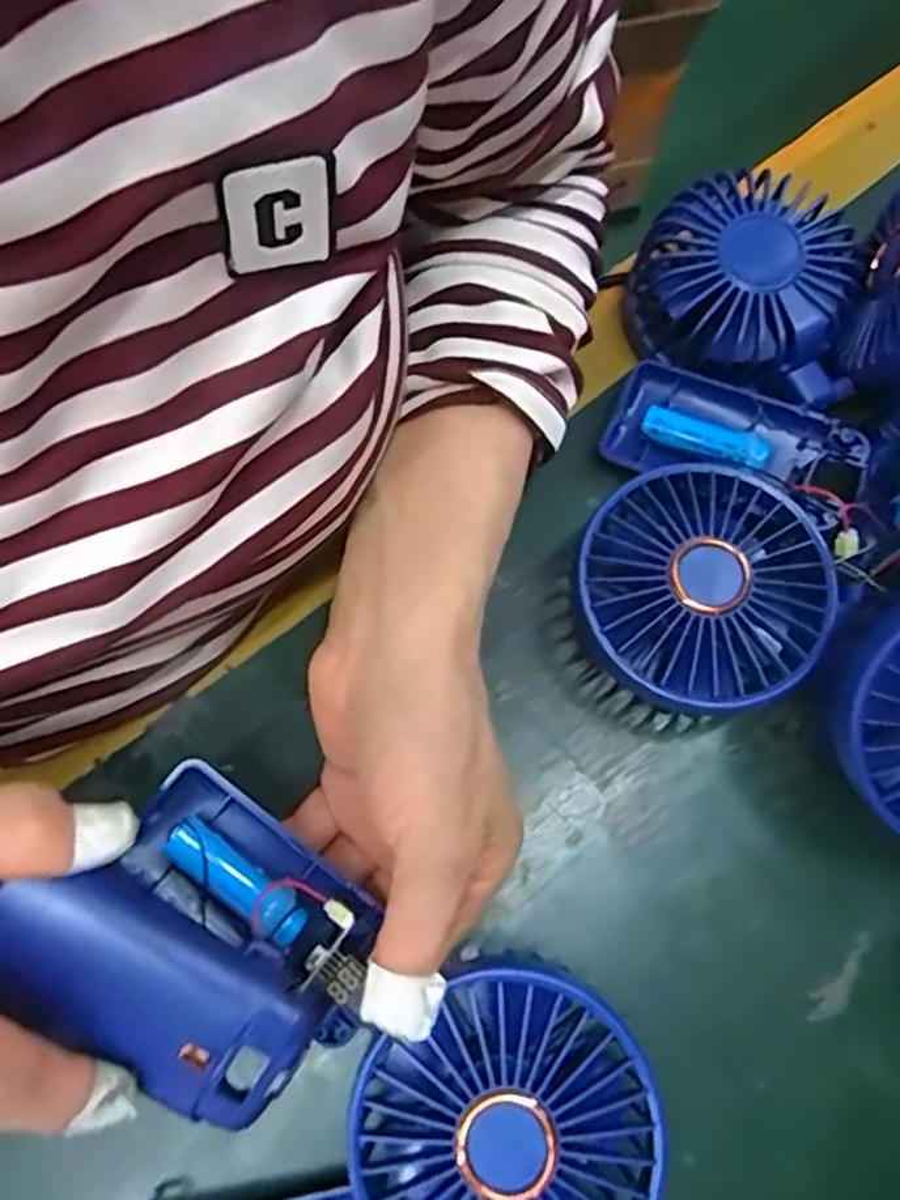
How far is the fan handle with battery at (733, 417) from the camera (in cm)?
30.5
